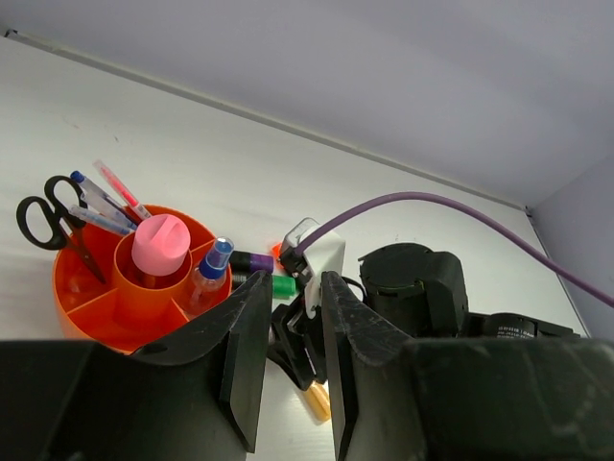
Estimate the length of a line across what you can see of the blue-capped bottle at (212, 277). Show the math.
Actual size ≈ 3.0 cm
Edge pixels: (193, 271), (224, 282)
Apparent size = sqrt((224 - 193)^2 + (282 - 271)^2) = 33 px
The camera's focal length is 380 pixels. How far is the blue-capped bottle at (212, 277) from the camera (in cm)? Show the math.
Distance from the camera = focal length * actual size / apparent size = 380 * 3.0 / 33 = 34.5 cm
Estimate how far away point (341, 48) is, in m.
0.63
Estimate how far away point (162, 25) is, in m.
0.58
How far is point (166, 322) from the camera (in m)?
0.35
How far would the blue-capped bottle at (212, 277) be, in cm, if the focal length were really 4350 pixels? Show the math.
Distance from the camera = focal length * actual size / apparent size = 4350 * 3.0 / 33 = 395.5 cm
